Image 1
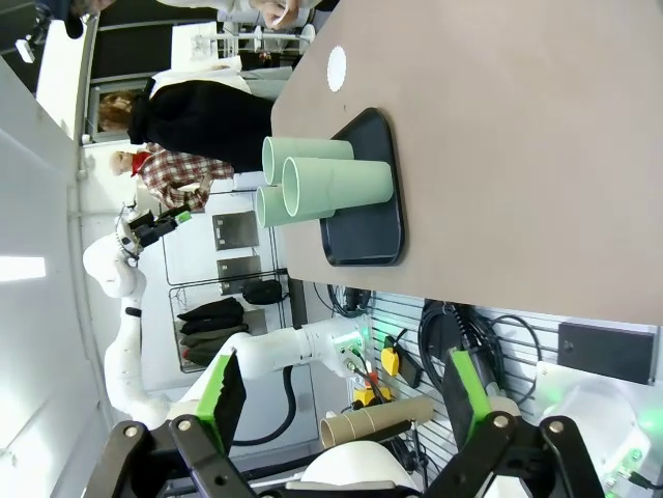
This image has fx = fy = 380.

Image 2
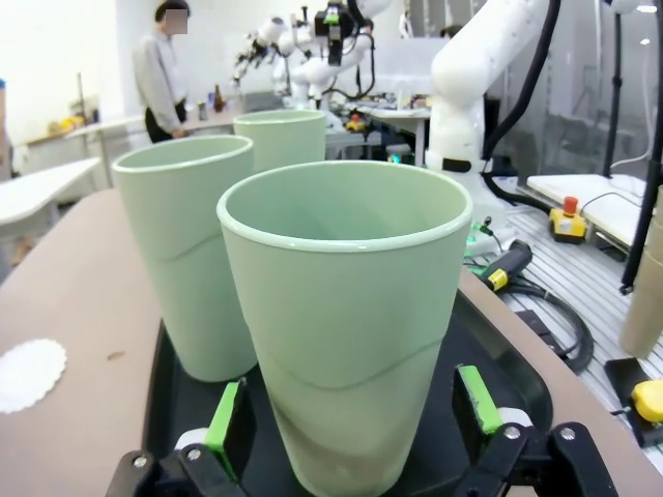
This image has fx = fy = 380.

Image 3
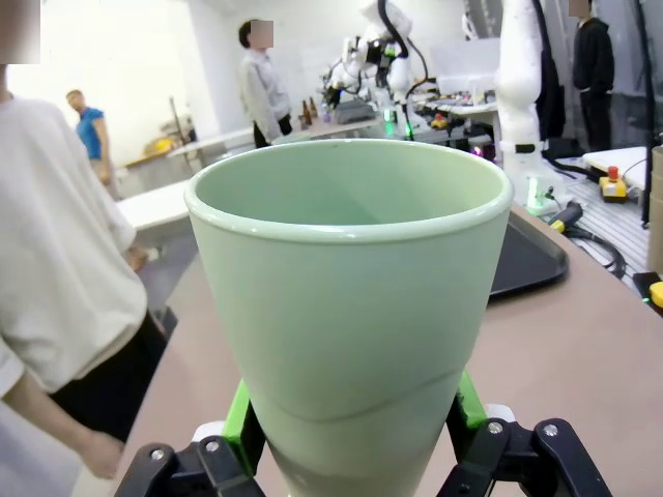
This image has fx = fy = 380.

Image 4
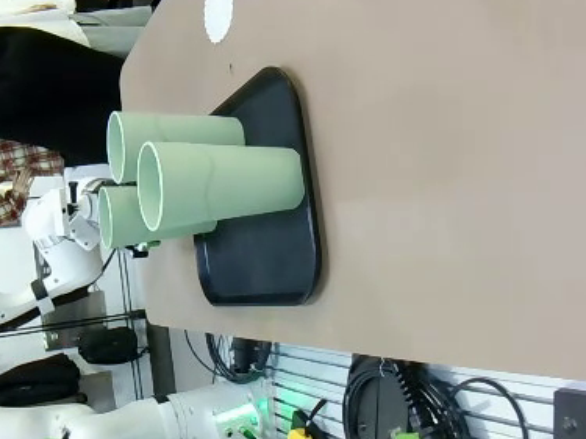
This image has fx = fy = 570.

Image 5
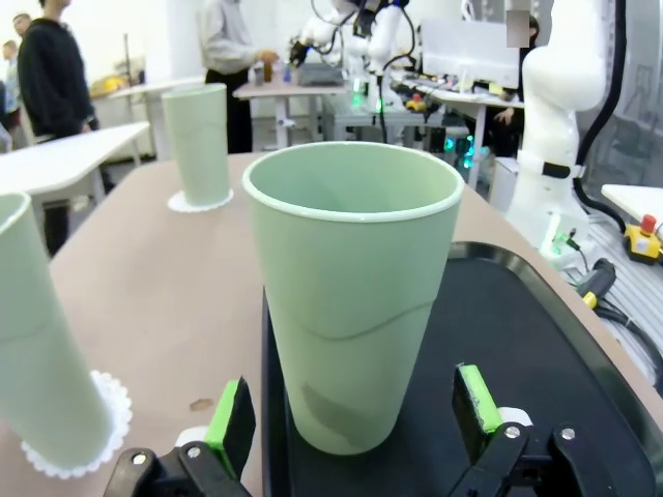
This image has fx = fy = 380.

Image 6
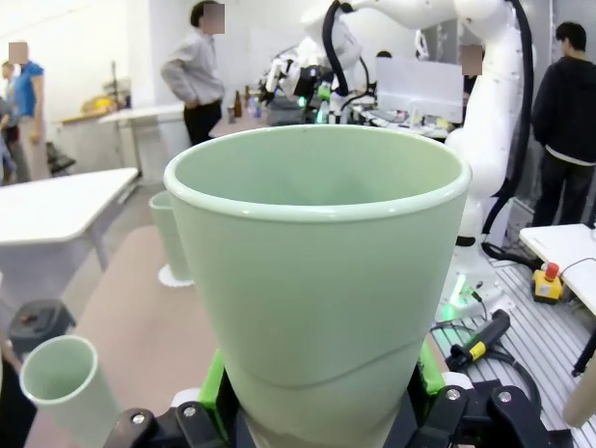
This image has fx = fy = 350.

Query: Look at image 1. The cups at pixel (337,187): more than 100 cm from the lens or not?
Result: No.
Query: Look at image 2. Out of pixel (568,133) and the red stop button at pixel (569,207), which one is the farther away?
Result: pixel (568,133)
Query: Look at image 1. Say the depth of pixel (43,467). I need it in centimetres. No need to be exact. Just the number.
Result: 185
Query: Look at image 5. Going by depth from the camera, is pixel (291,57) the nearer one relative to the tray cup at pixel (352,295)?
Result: No.
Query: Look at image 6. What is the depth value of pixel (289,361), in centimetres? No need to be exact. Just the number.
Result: 8
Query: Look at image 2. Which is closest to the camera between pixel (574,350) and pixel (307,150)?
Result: pixel (307,150)
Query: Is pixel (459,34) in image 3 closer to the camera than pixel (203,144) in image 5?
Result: No.
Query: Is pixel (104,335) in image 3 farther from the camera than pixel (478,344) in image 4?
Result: Yes.
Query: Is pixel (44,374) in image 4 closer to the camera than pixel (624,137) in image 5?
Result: No.
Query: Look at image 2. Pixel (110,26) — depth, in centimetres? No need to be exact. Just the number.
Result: 258
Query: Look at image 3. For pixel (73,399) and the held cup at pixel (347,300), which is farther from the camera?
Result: pixel (73,399)
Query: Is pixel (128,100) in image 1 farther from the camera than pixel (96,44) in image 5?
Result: No.
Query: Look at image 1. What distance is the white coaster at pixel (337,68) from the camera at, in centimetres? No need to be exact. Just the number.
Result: 70
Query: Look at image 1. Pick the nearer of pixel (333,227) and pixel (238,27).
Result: pixel (333,227)
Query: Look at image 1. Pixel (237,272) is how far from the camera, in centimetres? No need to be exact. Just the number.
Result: 441
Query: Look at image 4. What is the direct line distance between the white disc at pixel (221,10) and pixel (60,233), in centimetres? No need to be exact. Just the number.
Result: 44
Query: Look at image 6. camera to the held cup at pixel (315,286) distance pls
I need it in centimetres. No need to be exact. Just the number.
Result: 7
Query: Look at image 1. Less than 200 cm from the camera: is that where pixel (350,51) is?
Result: Yes.
